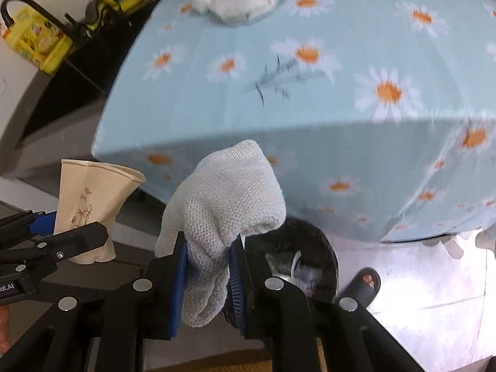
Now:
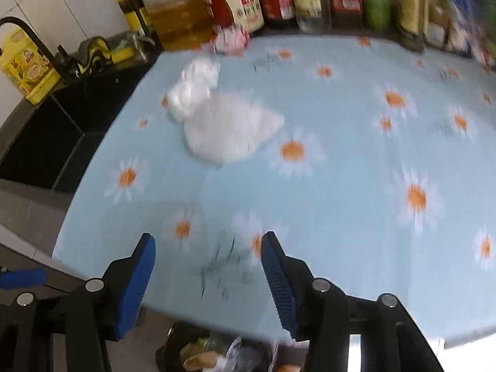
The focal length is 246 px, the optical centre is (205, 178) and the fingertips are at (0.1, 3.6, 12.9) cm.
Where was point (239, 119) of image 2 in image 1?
out of view
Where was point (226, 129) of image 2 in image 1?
out of view
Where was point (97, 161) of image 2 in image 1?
[128, 64]
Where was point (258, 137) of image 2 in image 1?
out of view
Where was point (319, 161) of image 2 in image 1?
[330, 4]
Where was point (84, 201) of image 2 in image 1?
[122, 91]
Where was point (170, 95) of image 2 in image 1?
out of view
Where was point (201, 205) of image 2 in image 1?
[239, 47]
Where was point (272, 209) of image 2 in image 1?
[304, 33]
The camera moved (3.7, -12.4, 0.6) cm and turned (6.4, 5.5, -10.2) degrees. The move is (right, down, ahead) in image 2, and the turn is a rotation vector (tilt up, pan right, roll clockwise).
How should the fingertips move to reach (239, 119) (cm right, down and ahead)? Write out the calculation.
Same point in image 1: out of view, so can't triangulate
Depth by eye ≈ 21.7 cm
Right of the camera ≈ 3.1 cm
Down from the camera ≈ -5.4 cm
Offset = (right, down, depth) - fingertips = (3.1, -5.4, 21.7) - (0.1, 3.6, 12.9) = (3.0, -9.0, 8.8) cm
Between the fingers? no
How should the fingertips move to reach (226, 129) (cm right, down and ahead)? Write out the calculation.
Same point in image 1: out of view, so can't triangulate
Depth by eye ≈ 22.2 cm
Right of the camera = (x - centre x) · depth / focal length = (226 - 205) · 22.2 / 246 = 1.9 cm
Down from the camera = (y - centre y) · depth / focal length = (129 - 178) · 22.2 / 246 = -4.4 cm
Offset = (right, down, depth) - fingertips = (1.9, -4.4, 22.2) - (0.1, 3.6, 12.9) = (1.8, -8.0, 9.3) cm
Between the fingers? no
